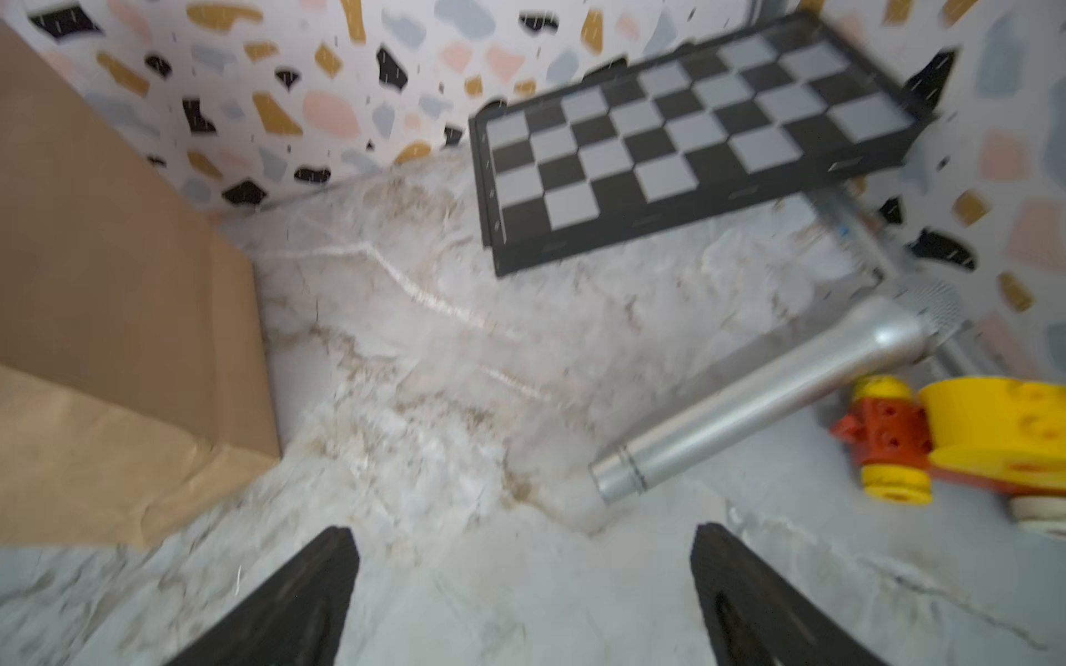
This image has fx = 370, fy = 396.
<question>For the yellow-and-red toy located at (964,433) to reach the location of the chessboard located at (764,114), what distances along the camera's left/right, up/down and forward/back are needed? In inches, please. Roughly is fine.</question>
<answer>left by 0, up by 8, forward by 6</answer>
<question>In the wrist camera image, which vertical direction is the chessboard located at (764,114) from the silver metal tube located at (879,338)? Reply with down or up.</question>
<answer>up</answer>
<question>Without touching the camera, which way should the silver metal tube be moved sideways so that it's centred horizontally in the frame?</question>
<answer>left</answer>
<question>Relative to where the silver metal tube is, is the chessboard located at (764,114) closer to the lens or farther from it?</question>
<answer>farther</answer>
